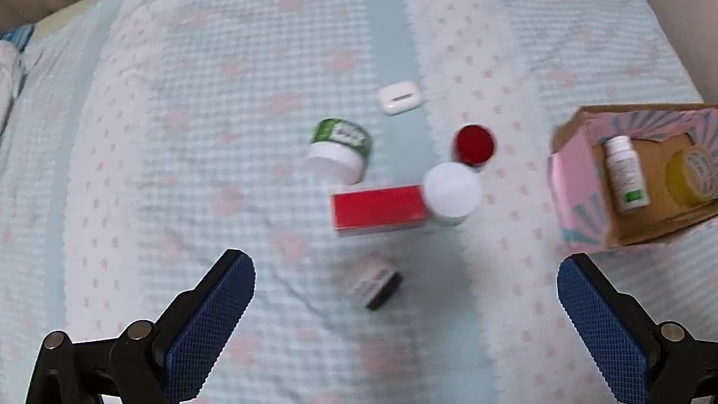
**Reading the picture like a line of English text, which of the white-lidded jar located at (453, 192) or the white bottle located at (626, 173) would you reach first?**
the white-lidded jar

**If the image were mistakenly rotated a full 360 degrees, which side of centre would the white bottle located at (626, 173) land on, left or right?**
right

